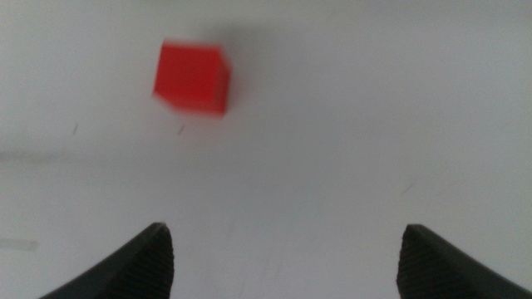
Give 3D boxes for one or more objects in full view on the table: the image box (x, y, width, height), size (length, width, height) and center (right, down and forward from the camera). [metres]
1. red cube: [154, 41, 76, 74]; [0.048, 0.048, 0.070]; [-0.058, -0.057, 0.328] m

